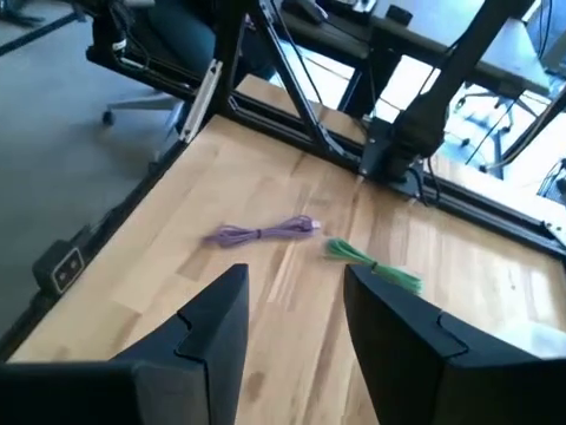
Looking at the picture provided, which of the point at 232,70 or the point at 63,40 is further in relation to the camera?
the point at 63,40

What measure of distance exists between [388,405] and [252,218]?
526mm

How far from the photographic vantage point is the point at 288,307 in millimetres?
518

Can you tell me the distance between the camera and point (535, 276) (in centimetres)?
69.9

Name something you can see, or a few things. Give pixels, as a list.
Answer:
- green cable (374, 266)
- purple cable (264, 231)

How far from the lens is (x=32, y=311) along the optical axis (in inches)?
16.39

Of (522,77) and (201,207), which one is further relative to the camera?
(522,77)

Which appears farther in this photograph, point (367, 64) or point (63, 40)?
point (63, 40)

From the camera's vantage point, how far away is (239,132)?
72.9 centimetres

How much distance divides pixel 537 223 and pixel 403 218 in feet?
0.962

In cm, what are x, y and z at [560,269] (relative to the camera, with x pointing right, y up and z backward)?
(51.6, -10.7, -72.9)

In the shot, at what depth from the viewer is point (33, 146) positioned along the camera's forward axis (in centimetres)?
161.2

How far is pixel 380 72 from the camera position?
1004mm

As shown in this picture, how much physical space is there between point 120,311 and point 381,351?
1.430ft

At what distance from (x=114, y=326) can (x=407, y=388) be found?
0.437m

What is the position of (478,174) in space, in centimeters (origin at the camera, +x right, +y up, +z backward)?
(42.5, 8.4, -85.2)

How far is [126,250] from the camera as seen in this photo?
0.501 metres

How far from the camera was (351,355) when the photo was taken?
0.499 meters
